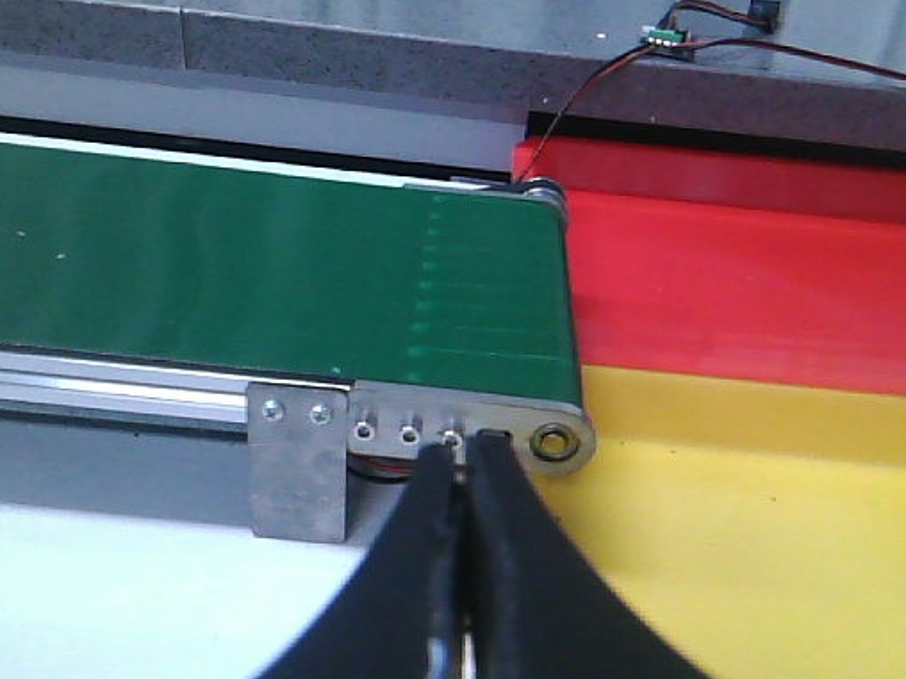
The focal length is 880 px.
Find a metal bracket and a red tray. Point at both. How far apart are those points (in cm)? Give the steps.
Metal bracket: at (296, 419), depth ≈ 29.1 cm
Red tray: at (721, 264), depth ≈ 51.9 cm
Gap across the image ≈ 21.6 cm
Depth gap = 51.9 - 29.1 = 22.8 cm
Straight-line distance = sqrt(gap across the image^2 + depth gap^2) = sqrt(21.6^2 + 22.8^2) = 31.4 cm
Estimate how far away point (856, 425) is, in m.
0.372
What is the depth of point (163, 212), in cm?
37.5
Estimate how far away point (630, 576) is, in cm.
31.5
